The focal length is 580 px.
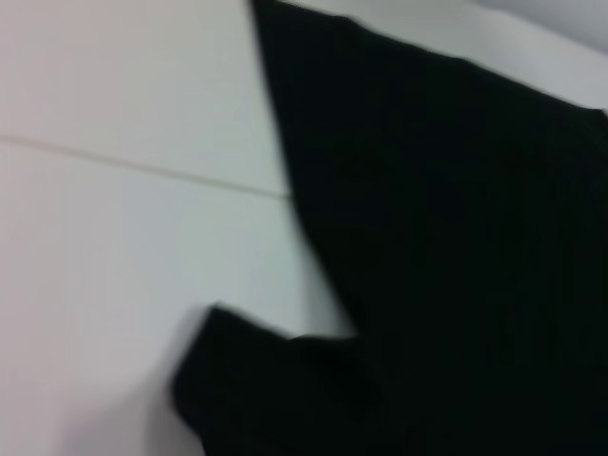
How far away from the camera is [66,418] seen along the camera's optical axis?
0.721ft

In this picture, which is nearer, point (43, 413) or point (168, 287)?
point (43, 413)

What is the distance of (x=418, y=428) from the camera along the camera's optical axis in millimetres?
281

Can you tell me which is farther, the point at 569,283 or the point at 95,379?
the point at 569,283

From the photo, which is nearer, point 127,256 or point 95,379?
point 95,379

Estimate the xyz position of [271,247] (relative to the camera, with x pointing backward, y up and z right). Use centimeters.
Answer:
(-33.8, -0.9, -1.6)

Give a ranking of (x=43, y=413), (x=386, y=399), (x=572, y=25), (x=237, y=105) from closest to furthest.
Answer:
(x=43, y=413)
(x=386, y=399)
(x=237, y=105)
(x=572, y=25)

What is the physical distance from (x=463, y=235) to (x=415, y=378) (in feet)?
0.485

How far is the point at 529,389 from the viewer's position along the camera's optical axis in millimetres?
334

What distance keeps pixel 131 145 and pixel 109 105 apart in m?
0.030

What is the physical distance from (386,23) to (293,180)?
37.7 cm

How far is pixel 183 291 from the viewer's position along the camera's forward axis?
291 millimetres

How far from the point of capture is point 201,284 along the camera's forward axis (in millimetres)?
299

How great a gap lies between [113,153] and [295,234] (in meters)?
0.116

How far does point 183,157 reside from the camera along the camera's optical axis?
1.183ft

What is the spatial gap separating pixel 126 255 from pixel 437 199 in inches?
9.44

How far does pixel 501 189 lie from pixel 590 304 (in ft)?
0.381

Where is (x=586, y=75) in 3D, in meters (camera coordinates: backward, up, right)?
(-0.860, 0.230, 0.425)

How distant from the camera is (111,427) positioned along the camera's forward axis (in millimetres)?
224

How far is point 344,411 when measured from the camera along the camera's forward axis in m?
0.269

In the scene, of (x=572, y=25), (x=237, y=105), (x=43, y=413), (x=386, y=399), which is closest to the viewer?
(x=43, y=413)

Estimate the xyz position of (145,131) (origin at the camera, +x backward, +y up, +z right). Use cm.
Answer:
(-35.7, 6.1, -9.3)

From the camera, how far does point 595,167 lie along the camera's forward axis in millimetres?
599
